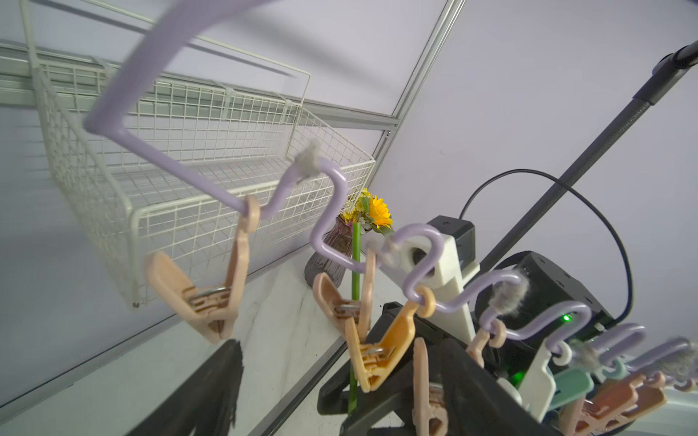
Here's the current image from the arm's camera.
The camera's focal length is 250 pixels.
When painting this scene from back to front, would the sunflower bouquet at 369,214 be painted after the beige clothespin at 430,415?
no
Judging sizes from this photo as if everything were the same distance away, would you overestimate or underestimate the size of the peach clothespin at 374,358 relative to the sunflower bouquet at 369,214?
overestimate
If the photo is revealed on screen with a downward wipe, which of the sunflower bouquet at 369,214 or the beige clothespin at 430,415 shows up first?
the sunflower bouquet
